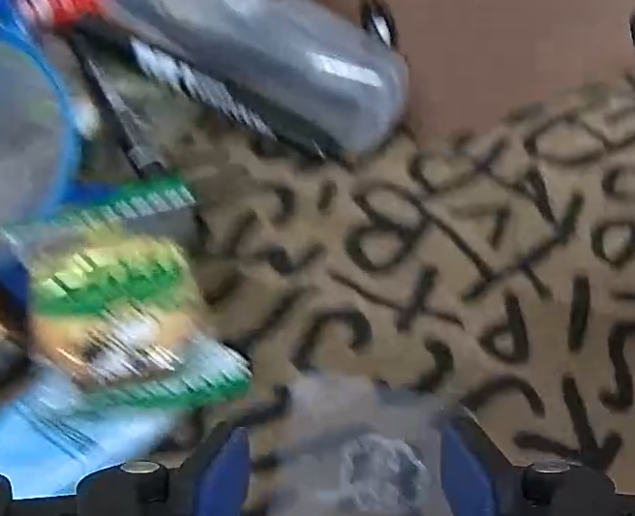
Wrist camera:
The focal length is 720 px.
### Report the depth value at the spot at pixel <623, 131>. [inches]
12.4

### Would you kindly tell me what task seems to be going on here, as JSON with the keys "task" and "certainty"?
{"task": "picking up or placing a clear plastic-looking item that is between the gripper's jaws", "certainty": "moderate"}

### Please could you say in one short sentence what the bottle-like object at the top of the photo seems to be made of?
It seems to be made of clear or greyish see-through plastic.

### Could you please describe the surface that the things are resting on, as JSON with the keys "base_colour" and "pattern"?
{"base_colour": "brown", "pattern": "dark letter-like and symbol-like marks"}

